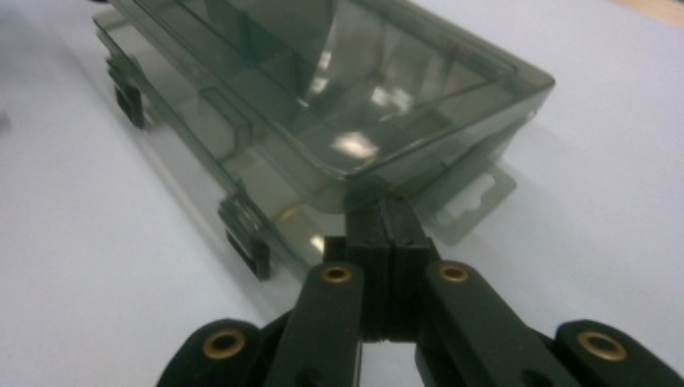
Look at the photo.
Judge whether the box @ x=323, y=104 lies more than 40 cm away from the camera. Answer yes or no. no
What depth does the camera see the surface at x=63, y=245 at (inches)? 6.2 in
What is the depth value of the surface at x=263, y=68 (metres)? 0.166 m
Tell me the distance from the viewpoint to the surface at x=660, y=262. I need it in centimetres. 15.5 cm
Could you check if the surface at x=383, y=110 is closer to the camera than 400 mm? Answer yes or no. yes
